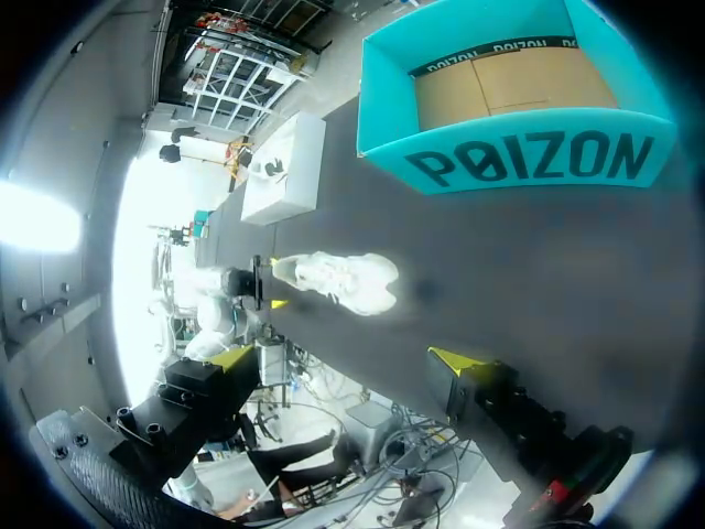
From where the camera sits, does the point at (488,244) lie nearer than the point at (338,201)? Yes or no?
yes
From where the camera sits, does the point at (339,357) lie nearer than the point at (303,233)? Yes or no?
yes
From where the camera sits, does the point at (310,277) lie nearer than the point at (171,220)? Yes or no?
yes
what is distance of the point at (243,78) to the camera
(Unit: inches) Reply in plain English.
Close to 117.9 inches.
